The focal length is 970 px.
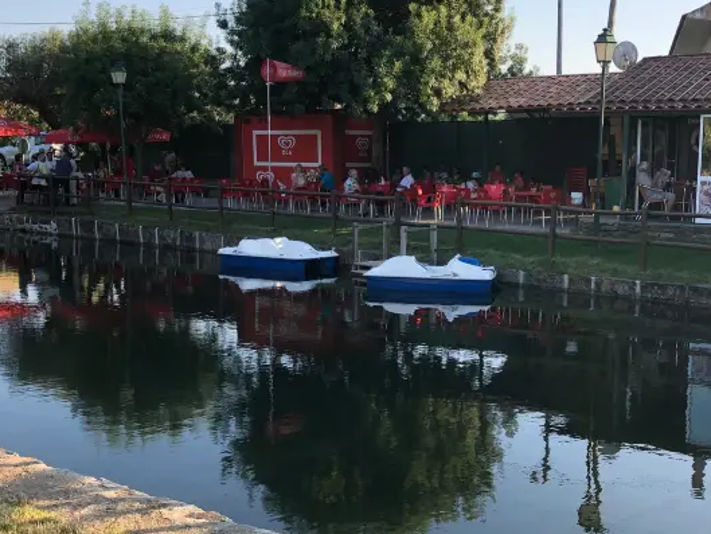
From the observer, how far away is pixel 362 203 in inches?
871

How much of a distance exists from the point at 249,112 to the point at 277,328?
45.2 ft

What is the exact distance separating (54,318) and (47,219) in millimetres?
12057

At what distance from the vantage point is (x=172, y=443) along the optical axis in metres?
9.19

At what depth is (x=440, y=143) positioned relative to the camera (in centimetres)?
2598

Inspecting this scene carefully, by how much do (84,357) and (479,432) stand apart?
19.5ft

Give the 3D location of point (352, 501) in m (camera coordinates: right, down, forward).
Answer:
(-0.02, 1.83, 7.59)

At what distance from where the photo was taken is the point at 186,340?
548 inches

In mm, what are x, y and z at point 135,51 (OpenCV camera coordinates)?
(-6223, -6100, 28476)

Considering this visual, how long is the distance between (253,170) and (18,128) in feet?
23.4

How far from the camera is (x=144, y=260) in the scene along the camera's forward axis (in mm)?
22167

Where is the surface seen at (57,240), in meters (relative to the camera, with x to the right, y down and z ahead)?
(-7.75, -0.69, 26.17)

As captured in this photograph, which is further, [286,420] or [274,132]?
[274,132]

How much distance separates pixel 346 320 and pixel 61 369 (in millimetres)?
4383

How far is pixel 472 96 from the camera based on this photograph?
25098 mm

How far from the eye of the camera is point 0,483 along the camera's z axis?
20.8 ft

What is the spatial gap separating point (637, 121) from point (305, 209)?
783 centimetres

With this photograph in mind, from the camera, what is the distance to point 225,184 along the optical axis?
24621 millimetres

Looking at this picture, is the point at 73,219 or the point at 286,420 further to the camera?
the point at 73,219

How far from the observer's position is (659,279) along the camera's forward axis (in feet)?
51.0

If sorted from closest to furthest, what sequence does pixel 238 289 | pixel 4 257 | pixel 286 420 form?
pixel 286 420
pixel 238 289
pixel 4 257

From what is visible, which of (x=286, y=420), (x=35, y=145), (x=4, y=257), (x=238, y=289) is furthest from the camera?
(x=35, y=145)
